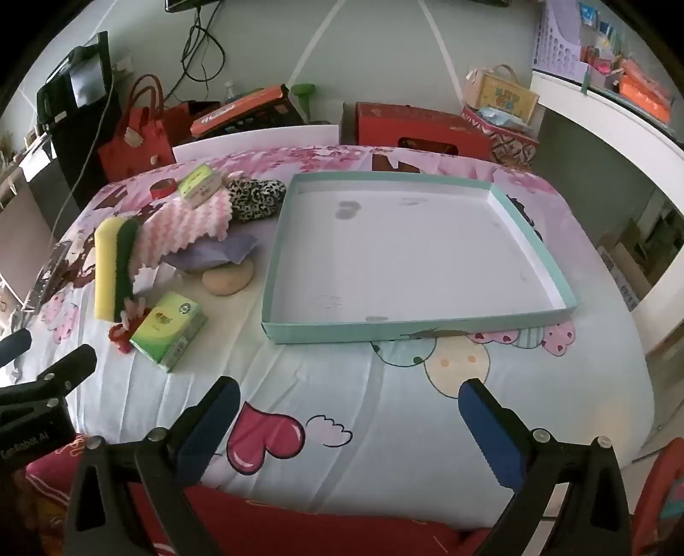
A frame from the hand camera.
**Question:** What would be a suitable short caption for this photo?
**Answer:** Robot grippers facing a cluttered table

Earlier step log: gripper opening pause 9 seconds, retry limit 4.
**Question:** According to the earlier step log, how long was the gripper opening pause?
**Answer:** 9 seconds

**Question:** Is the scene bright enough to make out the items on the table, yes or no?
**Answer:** Yes

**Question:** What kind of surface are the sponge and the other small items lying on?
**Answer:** A table with a patterned cover

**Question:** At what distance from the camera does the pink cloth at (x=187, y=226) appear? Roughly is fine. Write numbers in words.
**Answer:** twenty-two centimetres

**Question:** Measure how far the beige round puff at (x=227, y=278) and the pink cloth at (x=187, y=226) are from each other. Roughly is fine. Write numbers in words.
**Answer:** seven centimetres

